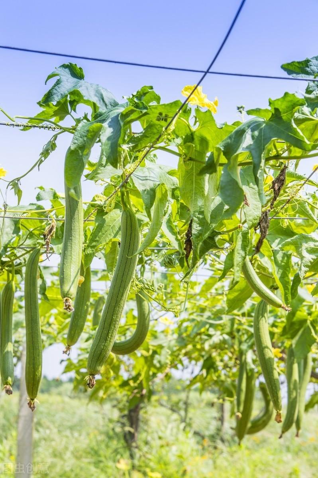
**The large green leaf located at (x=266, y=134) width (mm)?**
Approximately 168 millimetres.

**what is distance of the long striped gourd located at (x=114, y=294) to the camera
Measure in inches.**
About 59.1 inches from the camera.

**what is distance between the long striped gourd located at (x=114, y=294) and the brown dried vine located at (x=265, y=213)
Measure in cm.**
The distance is about 34.0 centimetres.

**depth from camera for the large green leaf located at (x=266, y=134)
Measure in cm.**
Estimated at 137.4 centimetres.

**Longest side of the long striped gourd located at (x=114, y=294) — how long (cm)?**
I'd guess 33.7 centimetres.

